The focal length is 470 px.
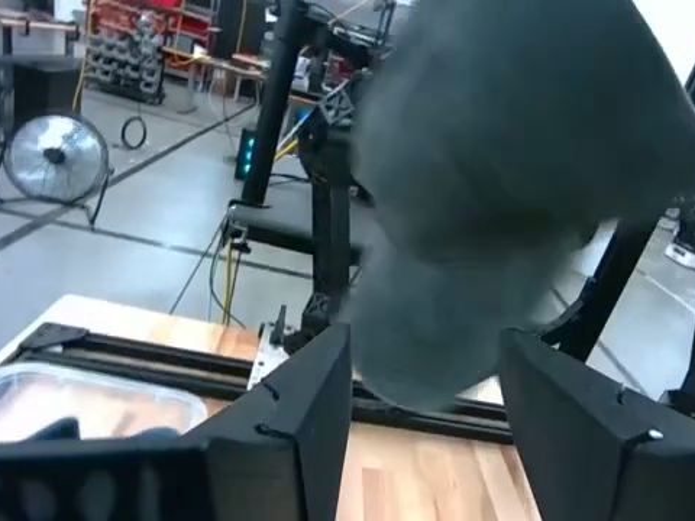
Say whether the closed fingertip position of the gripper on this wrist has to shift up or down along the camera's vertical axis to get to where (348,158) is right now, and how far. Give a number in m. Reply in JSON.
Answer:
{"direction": "up", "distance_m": 0.152}

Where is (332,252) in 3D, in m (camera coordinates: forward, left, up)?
(0.632, 0.019, 0.010)

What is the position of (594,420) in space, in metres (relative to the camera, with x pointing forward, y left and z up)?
(0.063, -0.035, -0.023)

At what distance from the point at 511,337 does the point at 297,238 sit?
94.2 cm

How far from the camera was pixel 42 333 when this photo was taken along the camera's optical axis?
2.196ft

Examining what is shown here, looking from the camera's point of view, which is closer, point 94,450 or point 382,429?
point 94,450

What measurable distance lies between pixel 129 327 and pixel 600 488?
2.566ft

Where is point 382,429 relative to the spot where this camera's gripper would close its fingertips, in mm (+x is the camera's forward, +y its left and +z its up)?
(604, -36, -238)

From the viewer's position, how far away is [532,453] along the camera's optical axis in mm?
84

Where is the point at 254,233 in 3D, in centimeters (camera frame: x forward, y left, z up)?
(104.2, 20.0, 5.8)

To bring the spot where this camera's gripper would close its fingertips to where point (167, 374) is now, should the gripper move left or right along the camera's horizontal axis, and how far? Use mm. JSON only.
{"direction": "left", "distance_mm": 265}

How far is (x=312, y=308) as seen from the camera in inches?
25.41

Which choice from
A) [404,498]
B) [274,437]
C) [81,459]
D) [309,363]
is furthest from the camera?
[404,498]

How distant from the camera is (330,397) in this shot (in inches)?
3.13

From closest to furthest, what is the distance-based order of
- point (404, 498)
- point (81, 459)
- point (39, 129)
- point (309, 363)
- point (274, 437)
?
point (81, 459), point (274, 437), point (309, 363), point (404, 498), point (39, 129)

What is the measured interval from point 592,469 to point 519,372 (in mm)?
26

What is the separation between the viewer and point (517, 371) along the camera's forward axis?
0.292 feet

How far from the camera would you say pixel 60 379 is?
0.603m

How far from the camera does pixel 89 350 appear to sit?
67.7 cm

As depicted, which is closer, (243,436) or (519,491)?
(243,436)

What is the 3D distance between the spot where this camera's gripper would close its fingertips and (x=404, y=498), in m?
0.577

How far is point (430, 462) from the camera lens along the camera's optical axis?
2.194ft

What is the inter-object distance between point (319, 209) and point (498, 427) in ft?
1.504

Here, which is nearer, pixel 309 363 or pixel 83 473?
pixel 83 473

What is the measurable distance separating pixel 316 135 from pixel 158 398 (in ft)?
1.283

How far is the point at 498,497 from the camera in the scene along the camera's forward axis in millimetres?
636
